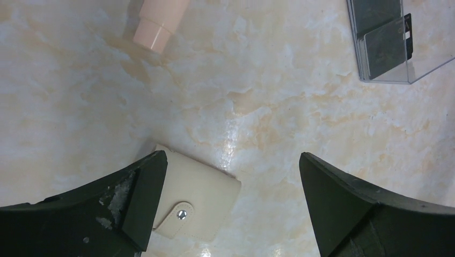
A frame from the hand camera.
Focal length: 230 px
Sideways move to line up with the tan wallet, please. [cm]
Left: 3.2 cm.
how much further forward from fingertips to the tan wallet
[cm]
2.2 cm.
